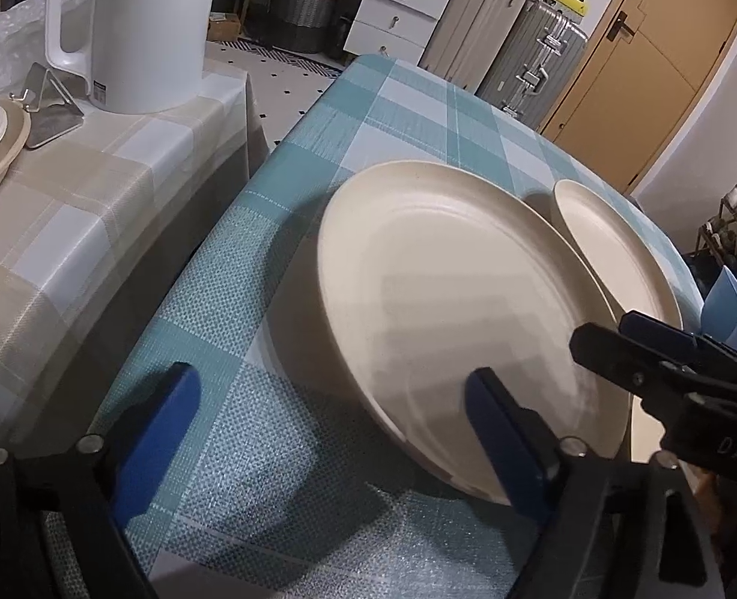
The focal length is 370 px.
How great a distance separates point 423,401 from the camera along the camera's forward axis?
17.4 centimetres

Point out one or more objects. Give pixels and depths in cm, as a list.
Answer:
- big cream plate (461, 310): 21.9 cm
- checked table (401, 118): 36.6 cm
- white kettle (149, 10): 25.9 cm

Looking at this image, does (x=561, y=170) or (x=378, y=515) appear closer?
(x=378, y=515)

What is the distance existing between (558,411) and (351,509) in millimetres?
144

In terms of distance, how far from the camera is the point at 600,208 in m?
0.414

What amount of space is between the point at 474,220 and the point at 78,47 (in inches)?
19.87

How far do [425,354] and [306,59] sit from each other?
2.076m

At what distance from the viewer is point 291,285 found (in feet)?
0.621

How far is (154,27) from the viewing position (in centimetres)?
28.0

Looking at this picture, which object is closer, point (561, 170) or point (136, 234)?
point (136, 234)

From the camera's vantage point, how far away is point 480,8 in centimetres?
139.8

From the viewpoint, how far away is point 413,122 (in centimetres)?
37.2

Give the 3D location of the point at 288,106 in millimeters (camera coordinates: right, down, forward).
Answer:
(-321, -800, 1351)

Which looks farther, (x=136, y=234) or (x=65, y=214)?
(x=136, y=234)

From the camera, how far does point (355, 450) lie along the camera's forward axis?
0.154 meters

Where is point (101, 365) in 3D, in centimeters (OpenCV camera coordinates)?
(-30.2, 8.5, 33.7)

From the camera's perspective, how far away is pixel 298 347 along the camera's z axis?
0.562 feet

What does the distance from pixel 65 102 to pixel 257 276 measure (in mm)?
428
